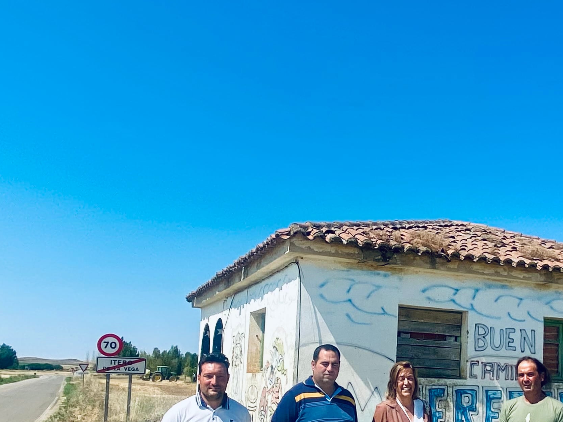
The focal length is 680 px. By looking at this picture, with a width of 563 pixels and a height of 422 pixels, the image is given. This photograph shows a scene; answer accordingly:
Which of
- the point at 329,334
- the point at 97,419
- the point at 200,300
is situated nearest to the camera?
the point at 329,334

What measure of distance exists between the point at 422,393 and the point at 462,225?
17.7ft

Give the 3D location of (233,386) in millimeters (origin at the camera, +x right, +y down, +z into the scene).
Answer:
(-935, 3510, 13710)

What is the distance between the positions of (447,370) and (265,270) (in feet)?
11.0

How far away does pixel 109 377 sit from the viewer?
21.6 meters

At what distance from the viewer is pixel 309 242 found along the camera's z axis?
373 inches

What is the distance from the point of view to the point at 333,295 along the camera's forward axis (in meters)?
9.57

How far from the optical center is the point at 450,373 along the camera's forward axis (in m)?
9.79

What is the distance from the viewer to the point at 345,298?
9.59 metres

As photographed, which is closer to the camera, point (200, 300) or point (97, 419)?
point (200, 300)

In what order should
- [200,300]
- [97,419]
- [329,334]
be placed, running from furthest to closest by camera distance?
[97,419]
[200,300]
[329,334]

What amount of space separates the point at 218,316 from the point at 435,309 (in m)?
6.69

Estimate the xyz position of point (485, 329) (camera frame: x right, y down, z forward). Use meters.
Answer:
(3.08, 1.78, 9.92)

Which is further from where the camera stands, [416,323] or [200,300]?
[200,300]

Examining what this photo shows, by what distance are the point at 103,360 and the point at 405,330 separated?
1163cm

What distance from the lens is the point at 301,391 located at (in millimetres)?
4350

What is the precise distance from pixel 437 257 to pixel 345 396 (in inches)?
228

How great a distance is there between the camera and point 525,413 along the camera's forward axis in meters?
4.44

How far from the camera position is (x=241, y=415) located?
417cm

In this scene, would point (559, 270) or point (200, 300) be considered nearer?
point (559, 270)

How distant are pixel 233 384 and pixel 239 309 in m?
1.58

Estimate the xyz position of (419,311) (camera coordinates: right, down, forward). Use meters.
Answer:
(2.04, 1.48, 9.91)

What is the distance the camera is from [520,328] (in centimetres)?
1005
